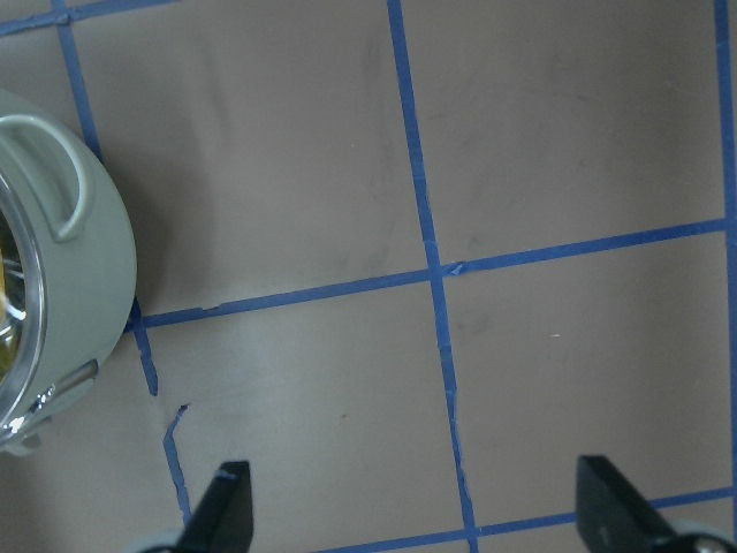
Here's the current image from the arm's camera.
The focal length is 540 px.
Along the camera's viewing axis, point (476,274) is 43 centimetres out.
Point (432,179) is at a depth of 41 centimetres.
In camera coordinates, point (603,136) has a depth of 40 centimetres.
Point (252,381) appears at a camera distance of 44 centimetres.
The distance between the lens and point (465,391) is 45 centimetres.
Point (304,517) appears at a camera distance of 47 centimetres.
From where the picture was taken, point (251,315) is about 43 centimetres away.
The Euclidean distance from point (251,315) to point (432,179) measures 18 centimetres.
